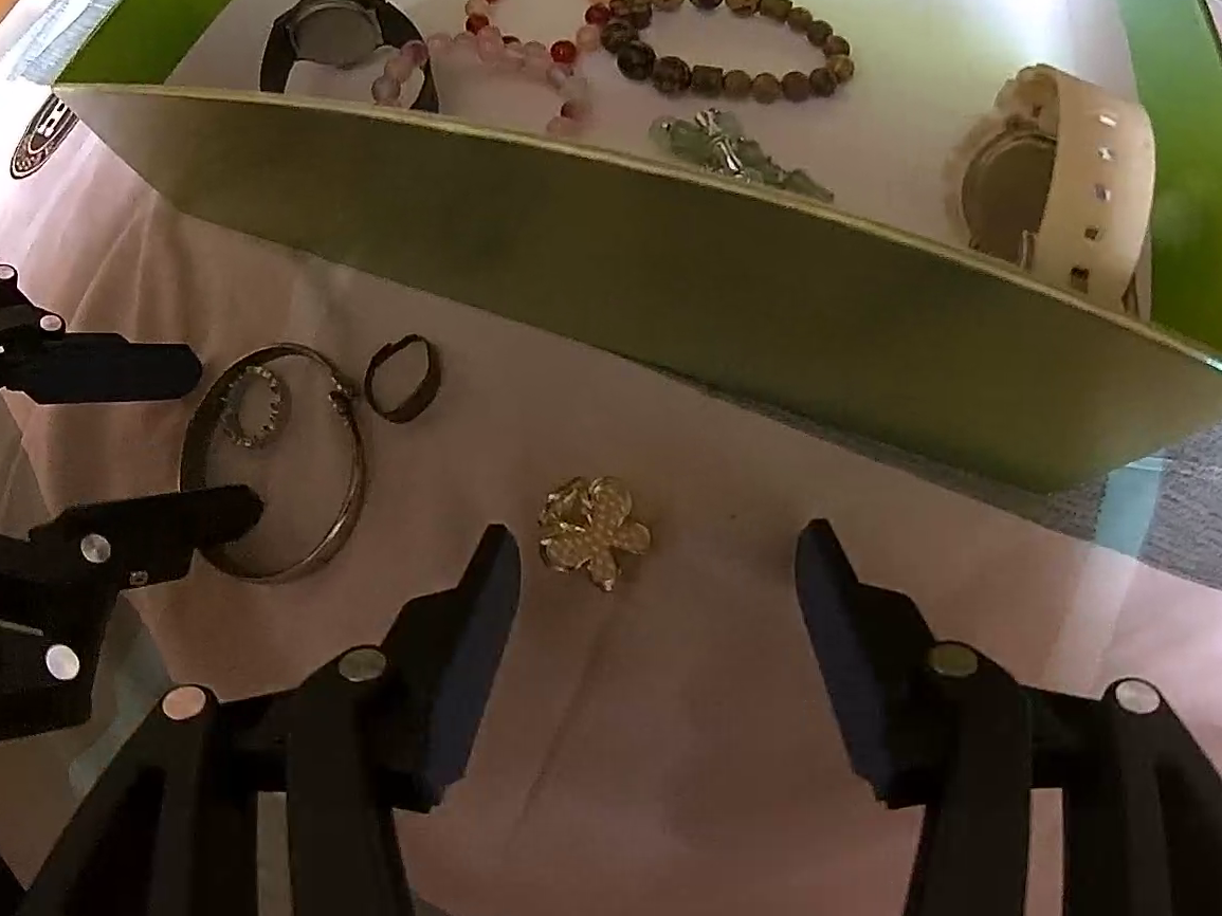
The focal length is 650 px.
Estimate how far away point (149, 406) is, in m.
0.149
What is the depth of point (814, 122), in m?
0.162
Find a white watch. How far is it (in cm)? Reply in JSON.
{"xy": [1063, 171], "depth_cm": 8.7}
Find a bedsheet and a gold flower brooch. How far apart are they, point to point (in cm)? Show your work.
Bedsheet: pixel (778, 742), depth ≈ 11.3 cm
Gold flower brooch: pixel (591, 530), depth ≈ 12.9 cm
Offset in the image plane ≈ 5.6 cm
Depth offset = 12.9 - 11.3 = 1.6 cm
Total distance = √(offset in the image plane² + depth offset²) = √(5.6² + 1.6²) = 5.8 cm
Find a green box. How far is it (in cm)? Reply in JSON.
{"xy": [672, 255], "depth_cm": 9.3}
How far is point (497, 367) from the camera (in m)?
0.145
